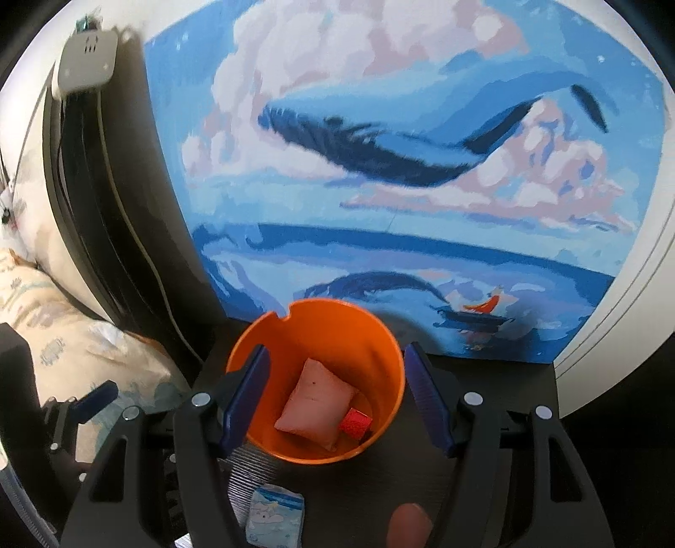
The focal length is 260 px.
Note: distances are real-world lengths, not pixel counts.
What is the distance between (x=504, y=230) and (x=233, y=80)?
0.25m

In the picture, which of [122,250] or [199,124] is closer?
[199,124]

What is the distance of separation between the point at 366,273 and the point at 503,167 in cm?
15.6

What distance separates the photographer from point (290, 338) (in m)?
0.22

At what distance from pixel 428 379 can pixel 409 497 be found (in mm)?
222

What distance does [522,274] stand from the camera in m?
0.20

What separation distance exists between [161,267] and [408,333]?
38.1cm

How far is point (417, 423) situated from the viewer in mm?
256

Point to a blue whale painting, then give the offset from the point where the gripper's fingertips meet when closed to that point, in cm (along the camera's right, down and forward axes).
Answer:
(401, 168), offset (4.5, -12.1, 4.2)

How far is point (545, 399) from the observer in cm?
23.9

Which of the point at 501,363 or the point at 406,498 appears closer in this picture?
the point at 406,498

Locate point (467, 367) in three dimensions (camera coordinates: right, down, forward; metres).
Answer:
(0.166, 0.105, 0.293)

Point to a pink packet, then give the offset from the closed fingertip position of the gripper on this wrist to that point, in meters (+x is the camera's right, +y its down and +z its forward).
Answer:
(314, 406), offset (-0.022, 0.077, 0.095)

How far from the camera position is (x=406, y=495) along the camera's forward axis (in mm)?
200

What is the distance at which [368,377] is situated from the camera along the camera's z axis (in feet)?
0.79

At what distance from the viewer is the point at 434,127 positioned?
143 millimetres

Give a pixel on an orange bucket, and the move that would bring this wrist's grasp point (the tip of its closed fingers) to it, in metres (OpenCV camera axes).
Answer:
(317, 332), offset (-0.019, 0.005, 0.096)

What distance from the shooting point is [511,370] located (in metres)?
0.28

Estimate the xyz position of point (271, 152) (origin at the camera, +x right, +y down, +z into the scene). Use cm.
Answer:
(-5.3, -10.7, 18.6)

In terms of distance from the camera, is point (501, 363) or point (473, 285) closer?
point (473, 285)
